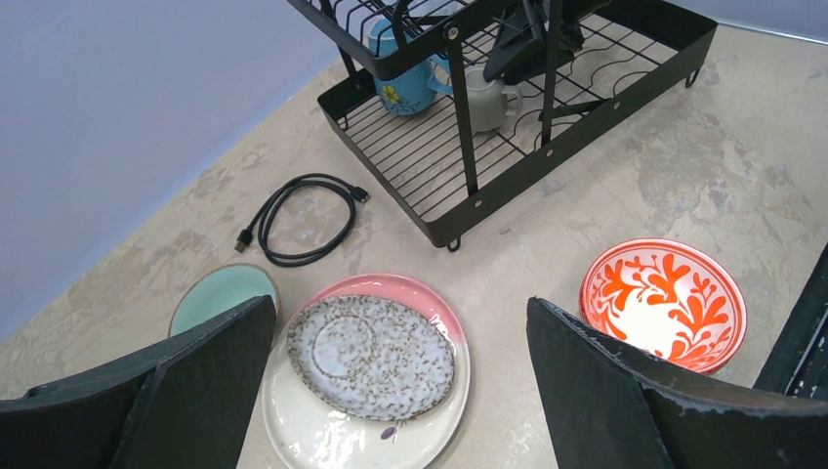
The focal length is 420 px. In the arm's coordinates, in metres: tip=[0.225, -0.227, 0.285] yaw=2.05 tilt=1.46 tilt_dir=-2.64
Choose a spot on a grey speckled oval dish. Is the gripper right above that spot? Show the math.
Grey speckled oval dish: pixel (372, 358)
Going straight down, the gripper lands at: (481, 440)
Gap right in the image ≈ -0.097 m
Gap up in the image ≈ 0.075 m
Image right, in the arm's axes = (cos(yaw), sin(yaw)) = (cos(2.05), sin(2.05)) = (-0.461, 0.887)
Image up, in the arm's axes = (-sin(yaw), cos(yaw)) = (-0.887, -0.461)
Move = gap right × image right + gap up × image up = -0.097 × (-0.461, 0.887) + 0.075 × (-0.887, -0.461) = (-0.022, -0.121) m
New position = tip + move = (0.225, -0.227) + (-0.022, -0.121) = (0.203, -0.348) m
Length of the move = √((-0.022)² + (-0.121)²) = 0.123 m
Lined up (within 0.02 m)? 0.123 ≥ 0.02, so no
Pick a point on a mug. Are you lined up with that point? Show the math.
Mug: pixel (485, 100)
Going straight down, the gripper lands at: (481, 440)
Gap right in the image ≈ 0.045 m
Gap up in the image ≈ 0.342 m
Image right, in the arm's axes = (cos(yaw), sin(yaw)) = (cos(2.05), sin(2.05)) = (-0.461, 0.887)
Image up, in the arm's axes = (-sin(yaw), cos(yaw)) = (-0.887, -0.461)
Move = gap right × image right + gap up × image up = 0.045 × (-0.461, 0.887) + 0.342 × (-0.887, -0.461) = (-0.324, -0.118) m
New position = tip + move = (0.225, -0.227) + (-0.324, -0.118) = (-0.099, -0.345) m
Length of the move = √((-0.324)² + (-0.118)²) = 0.345 m
Lined up (within 0.02 m)? 0.345 ≥ 0.02, so no
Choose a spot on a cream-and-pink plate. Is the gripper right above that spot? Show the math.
Cream-and-pink plate: pixel (322, 436)
Going straight down, the gripper lands at: (481, 440)
Gap right in the image ≈ -0.144 m
Gap up in the image ≈ 0.007 m
Image right, in the arm's axes = (cos(yaw), sin(yaw)) = (cos(2.05), sin(2.05)) = (-0.461, 0.887)
Image up, in the arm's axes = (-sin(yaw), cos(yaw)) = (-0.887, -0.461)
Move = gap right × image right + gap up × image up = -0.144 × (-0.461, 0.887) + 0.007 × (-0.887, -0.461) = (0.060, -0.131) m
New position = tip + move = (0.225, -0.227) + (0.060, -0.131) = (0.285, -0.358) m
Length of the move = √(0.060² + (-0.131)²) = 0.144 m
Lined up (within 0.02 m)? 0.144 ≥ 0.02, so no
